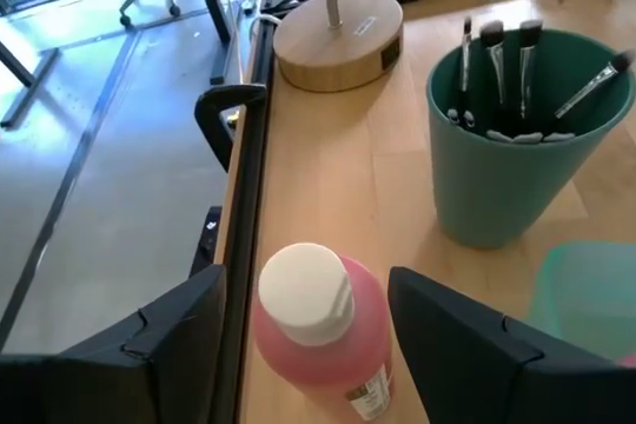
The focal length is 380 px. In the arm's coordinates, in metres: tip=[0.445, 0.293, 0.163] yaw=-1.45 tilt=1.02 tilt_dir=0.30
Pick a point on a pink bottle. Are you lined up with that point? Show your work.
Pink bottle: at (317, 318)
Going straight down, the gripper lands at: (308, 287)
Error right in the image ≈ 0.001 m
Error up in the image ≈ -0.009 m
Image right, in the arm's axes = (cos(yaw), sin(yaw)) = (cos(-1.45), sin(-1.45)) = (0.121, -0.993)
Image up, in the arm's axes = (-sin(yaw), cos(yaw)) = (0.993, 0.121)
Move = error right × image right + error up × image up = 0.001 × (0.121, -0.993) + (-0.009) × (0.993, 0.121) = (-0.009, -0.002) m
Goal = tip + move = (0.445, 0.293) + (-0.009, -0.002) = (0.436, 0.291) m
Distance to move = √((-0.009)² + (-0.002)²) = 0.009 m
Lined up (within 0.02 m)? 0.009 < 0.02, so yes
